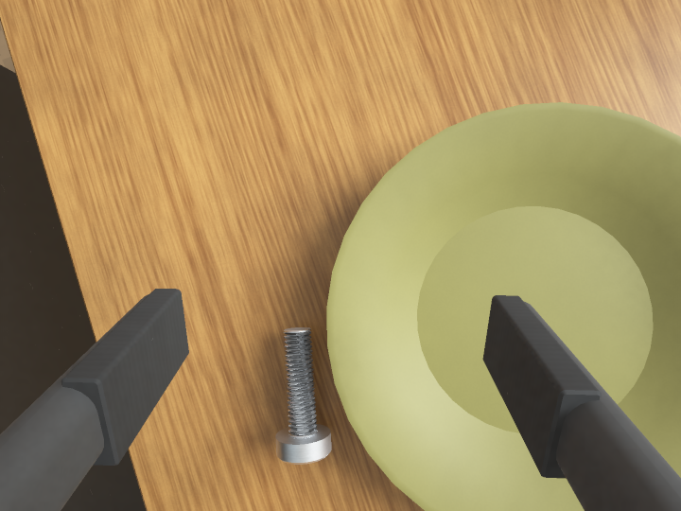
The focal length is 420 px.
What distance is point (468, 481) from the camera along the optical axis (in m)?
0.166

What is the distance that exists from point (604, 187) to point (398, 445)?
0.430ft

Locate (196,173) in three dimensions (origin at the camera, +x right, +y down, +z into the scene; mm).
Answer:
(-67, -38, 196)

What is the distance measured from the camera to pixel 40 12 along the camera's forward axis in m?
0.206

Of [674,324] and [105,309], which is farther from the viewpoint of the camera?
[105,309]

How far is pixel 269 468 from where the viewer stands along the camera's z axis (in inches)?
7.40

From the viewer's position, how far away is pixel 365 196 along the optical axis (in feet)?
0.619

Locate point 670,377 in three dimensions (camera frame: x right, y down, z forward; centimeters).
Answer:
(13.0, 4.8, 16.7)

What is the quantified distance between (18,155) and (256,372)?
0.668 m

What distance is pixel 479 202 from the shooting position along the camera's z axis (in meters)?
0.177

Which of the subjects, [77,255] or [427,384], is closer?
[427,384]

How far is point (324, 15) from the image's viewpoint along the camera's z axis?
193 millimetres

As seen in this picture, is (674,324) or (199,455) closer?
(674,324)

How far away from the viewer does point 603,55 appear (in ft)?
0.595

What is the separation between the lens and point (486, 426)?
17.6cm

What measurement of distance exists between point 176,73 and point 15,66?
8.2cm
